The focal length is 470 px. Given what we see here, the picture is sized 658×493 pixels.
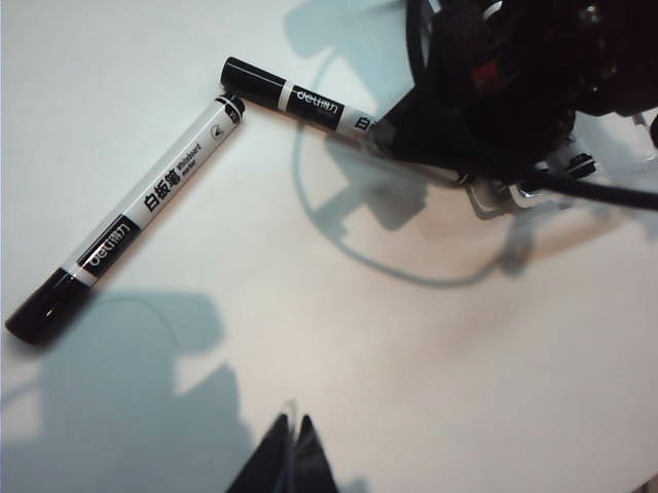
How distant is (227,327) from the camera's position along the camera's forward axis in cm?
21.7

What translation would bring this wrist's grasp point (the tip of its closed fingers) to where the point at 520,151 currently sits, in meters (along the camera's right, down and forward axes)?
(0.074, -0.072, 0.071)

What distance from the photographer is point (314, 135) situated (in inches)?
9.85

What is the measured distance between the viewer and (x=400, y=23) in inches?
10.98

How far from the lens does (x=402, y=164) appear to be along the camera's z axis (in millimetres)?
256

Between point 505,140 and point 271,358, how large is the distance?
0.137m

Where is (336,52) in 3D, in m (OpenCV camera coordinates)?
(-0.001, -0.111, 0.266)

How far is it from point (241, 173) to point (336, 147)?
53mm

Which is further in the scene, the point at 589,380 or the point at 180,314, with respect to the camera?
the point at 589,380

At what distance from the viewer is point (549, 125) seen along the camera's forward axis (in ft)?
0.513

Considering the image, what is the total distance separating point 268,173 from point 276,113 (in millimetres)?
34

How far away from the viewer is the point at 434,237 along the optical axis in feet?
0.818

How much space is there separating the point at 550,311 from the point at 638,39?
15.2 cm

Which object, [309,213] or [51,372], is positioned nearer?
[51,372]

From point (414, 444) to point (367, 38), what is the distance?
0.221 m

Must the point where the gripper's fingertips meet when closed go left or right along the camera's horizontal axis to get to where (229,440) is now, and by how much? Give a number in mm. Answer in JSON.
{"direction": "left", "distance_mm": 38}

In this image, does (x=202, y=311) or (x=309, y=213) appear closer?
(x=202, y=311)

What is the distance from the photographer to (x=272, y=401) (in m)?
0.213

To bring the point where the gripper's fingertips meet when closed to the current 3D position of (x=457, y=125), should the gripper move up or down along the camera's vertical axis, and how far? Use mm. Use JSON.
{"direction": "up", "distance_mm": 85}

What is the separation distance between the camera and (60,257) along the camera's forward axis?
21.0 centimetres

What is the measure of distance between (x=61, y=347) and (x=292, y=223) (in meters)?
0.116

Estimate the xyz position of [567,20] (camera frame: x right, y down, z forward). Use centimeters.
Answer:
(6.8, -6.7, 13.8)

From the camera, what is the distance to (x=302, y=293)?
22.8 centimetres

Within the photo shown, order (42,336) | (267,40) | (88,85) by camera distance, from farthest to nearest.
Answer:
(267,40)
(88,85)
(42,336)

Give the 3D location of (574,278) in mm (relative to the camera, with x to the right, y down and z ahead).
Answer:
(131, 17, 260)

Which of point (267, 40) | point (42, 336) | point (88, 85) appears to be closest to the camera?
point (42, 336)

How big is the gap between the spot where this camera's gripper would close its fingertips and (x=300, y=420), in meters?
0.126
